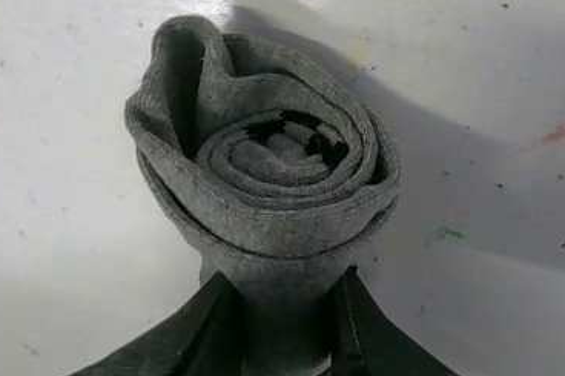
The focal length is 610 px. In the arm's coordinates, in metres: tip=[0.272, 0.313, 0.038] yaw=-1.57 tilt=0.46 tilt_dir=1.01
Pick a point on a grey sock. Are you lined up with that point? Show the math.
Grey sock: pixel (267, 168)
Going straight down, the gripper lands at: (288, 278)
Offset right in the picture ≈ -0.004 m
Offset up in the picture ≈ 0.031 m
Picture right, in the arm's axes = (cos(yaw), sin(yaw)) = (cos(-1.57), sin(-1.57)) = (0.001, -1.000)
Picture up, in the arm's axes = (-sin(yaw), cos(yaw)) = (1.000, 0.001)
Move = offset right × picture right + offset up × picture up = -0.004 × (0.001, -1.000) + 0.031 × (1.000, 0.001) = (0.031, 0.004) m
New position = tip + move = (0.272, 0.313) + (0.031, 0.004) = (0.303, 0.317) m
Length of the move = √(0.031² + 0.004²) = 0.031 m
Lined up (within 0.02 m)? 0.031 ≥ 0.02, so no
